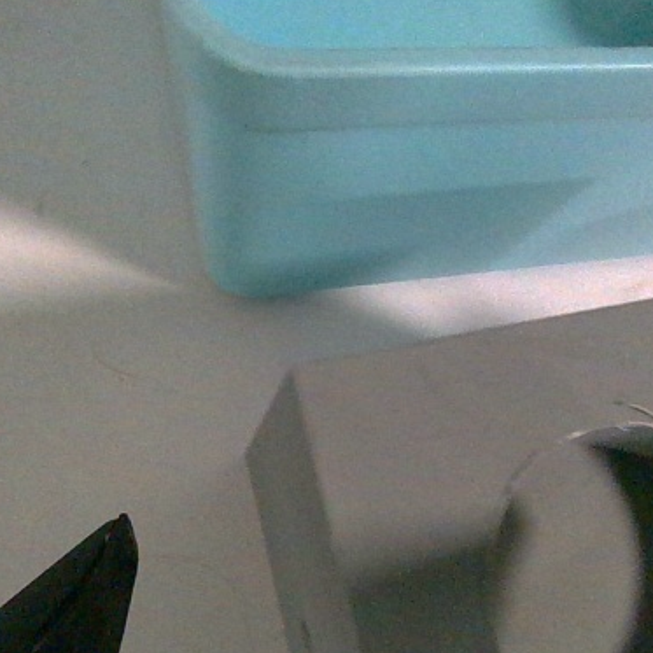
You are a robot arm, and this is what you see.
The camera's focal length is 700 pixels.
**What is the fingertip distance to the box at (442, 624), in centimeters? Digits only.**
1.5

